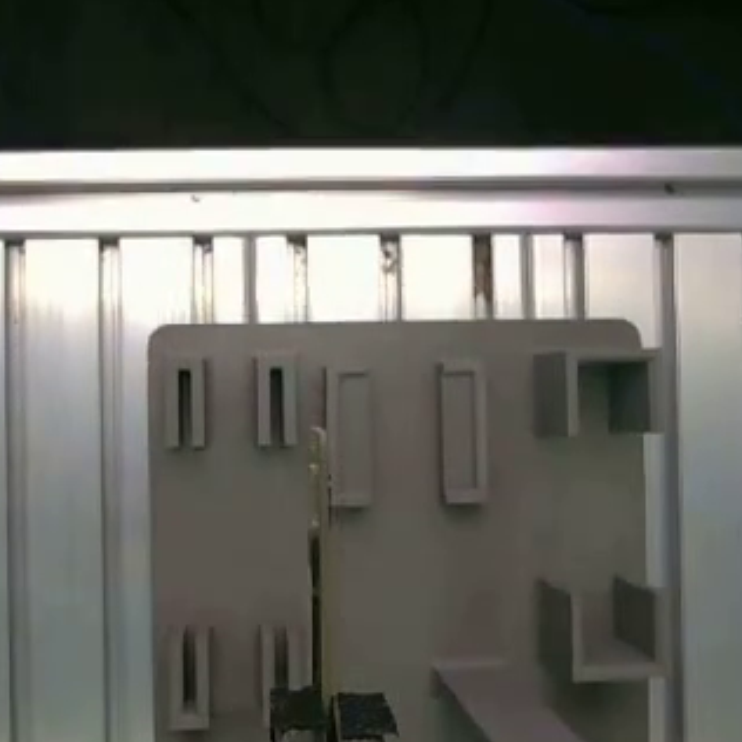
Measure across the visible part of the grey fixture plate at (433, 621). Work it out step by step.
Physical size ≈ 20.6 cm
Edge pixels: (152, 573), (643, 565)
Size in pixels = sqrt((643 - 152)^2 + (573 - 565)^2) = 491 px
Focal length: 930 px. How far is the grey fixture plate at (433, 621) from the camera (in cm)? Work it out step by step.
Distance = focal length * physical size / size in pixels = 930 * 20.6 / 491 = 39.0 cm
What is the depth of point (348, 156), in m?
0.398
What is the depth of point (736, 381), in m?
0.401
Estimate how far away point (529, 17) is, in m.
1.238
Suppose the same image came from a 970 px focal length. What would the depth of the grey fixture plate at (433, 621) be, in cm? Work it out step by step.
Distance = focal length * physical size / size in pixels = 970 * 20.6 / 491 = 40.7 cm
